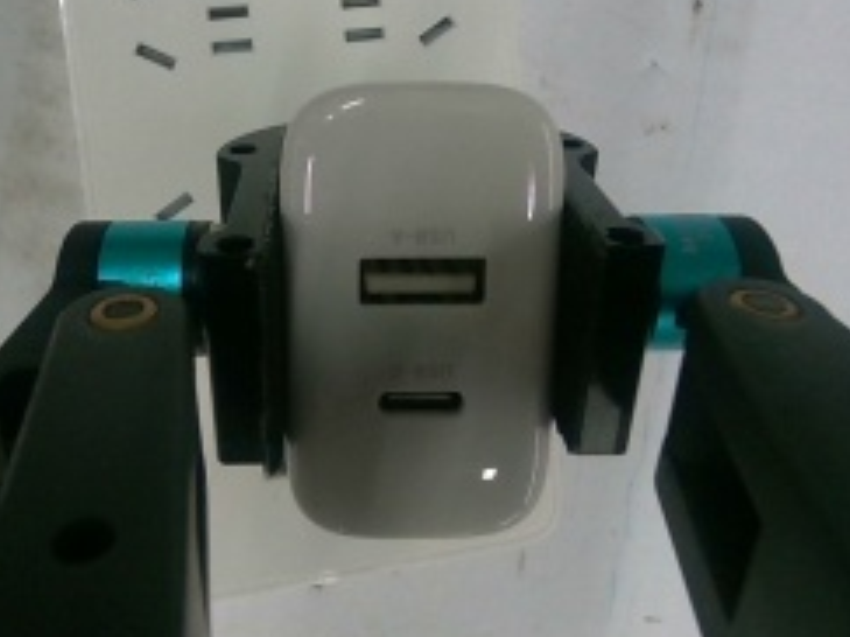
The white charger appears at a camera distance of 9.2 centimetres.
Lengthwise, the white charger comes in at around 5.8 centimetres.
A gripper closing on the white charger needs an opening of about 3.2 centimetres.
